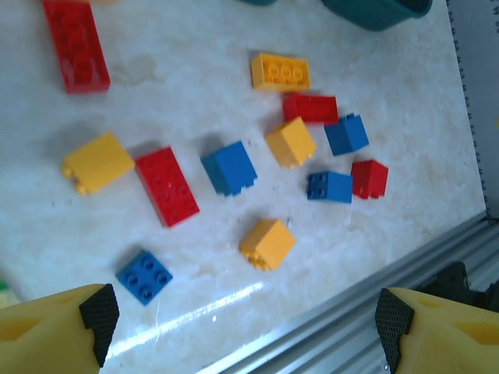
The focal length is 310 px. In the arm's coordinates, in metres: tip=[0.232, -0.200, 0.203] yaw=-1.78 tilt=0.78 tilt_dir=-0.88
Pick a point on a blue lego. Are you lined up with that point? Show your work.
Blue lego: at (144, 276)
Spot straight below the gripper: (126, 254)
Gap right in the image ≈ 0.012 m
Gap up in the image ≈ -0.017 m
Image right, in the arm's axes = (cos(yaw), sin(yaw)) = (cos(-1.78), sin(-1.78)) = (-0.208, -0.978)
Image up, in the arm's axes = (-sin(yaw), cos(yaw)) = (0.978, -0.208)
Move = gap right × image right + gap up × image up = 0.012 × (-0.208, -0.978) + (-0.017) × (0.978, -0.208) = (-0.019, -0.008) m
Goal = tip + move = (0.232, -0.200) + (-0.019, -0.008) = (0.213, -0.208) m
Distance to move = √((-0.019)² + (-0.008)²) = 0.021 m
Lined up (within 0.02 m)? 0.021 ≥ 0.02, so no
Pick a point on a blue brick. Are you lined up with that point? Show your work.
Blue brick: at (347, 136)
Spot straight below the gripper: (126, 254)
Gap right in the image ≈ 0.229 m
Gap up in the image ≈ 0.129 m
Image right, in the arm's axes = (cos(yaw), sin(yaw)) = (cos(-1.78), sin(-1.78)) = (-0.208, -0.978)
Image up, in the arm's axes = (-sin(yaw), cos(yaw)) = (0.978, -0.208)
Move = gap right × image right + gap up × image up = 0.229 × (-0.208, -0.978) + 0.129 × (0.978, -0.208) = (0.079, -0.251) m
Goal = tip + move = (0.232, -0.200) + (0.079, -0.251) = (0.311, -0.451) m
Distance to move = √(0.079² + (-0.251)²) = 0.263 m
Lined up (within 0.02 m)? 0.263 ≥ 0.02, so no
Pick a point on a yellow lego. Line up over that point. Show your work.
Yellow lego: at (101, 161)
Spot straight below the gripper: (126, 254)
Gap right in the image ≈ -0.027 m
Gap up in the image ≈ 0.069 m
Image right, in the arm's axes = (cos(yaw), sin(yaw)) = (cos(-1.78), sin(-1.78)) = (-0.208, -0.978)
Image up, in the arm's axes = (-sin(yaw), cos(yaw)) = (0.978, -0.208)
Move = gap right × image right + gap up × image up = -0.027 × (-0.208, -0.978) + 0.069 × (0.978, -0.208) = (0.073, 0.012) m
Goal = tip + move = (0.232, -0.200) + (0.073, 0.012) = (0.305, -0.188) m
Distance to move = √(0.073² + 0.012²) = 0.074 m
Lined up already (within 0.02 m)? 0.074 ≥ 0.02, so no
